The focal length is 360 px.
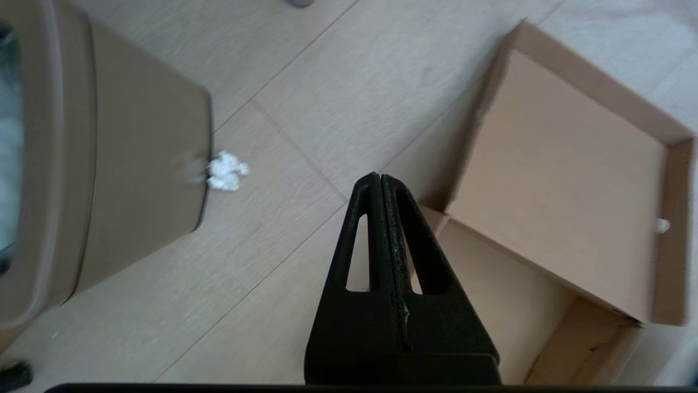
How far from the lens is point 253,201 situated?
0.55 meters

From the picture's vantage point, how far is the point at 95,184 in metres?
0.25

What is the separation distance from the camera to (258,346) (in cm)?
56.8

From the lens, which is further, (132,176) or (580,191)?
(580,191)

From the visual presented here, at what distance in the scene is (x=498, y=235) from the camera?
445 mm

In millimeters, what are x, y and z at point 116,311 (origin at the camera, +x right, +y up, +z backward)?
(-362, -173, -547)

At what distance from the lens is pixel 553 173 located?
0.49 meters

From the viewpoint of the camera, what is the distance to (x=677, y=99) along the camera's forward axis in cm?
57.8

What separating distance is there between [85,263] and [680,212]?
73.7 centimetres

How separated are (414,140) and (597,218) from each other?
0.29 m

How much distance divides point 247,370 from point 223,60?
488mm

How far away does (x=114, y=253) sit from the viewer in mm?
294

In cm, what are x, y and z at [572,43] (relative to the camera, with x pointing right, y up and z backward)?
(36.0, 25.1, -55.5)

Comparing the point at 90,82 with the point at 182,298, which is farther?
the point at 182,298

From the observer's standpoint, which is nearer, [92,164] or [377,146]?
[92,164]

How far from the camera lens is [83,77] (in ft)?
0.76

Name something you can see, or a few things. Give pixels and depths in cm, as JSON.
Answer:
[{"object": "lid", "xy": [562, 179], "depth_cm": 49.6}]

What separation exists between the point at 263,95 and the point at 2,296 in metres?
0.40
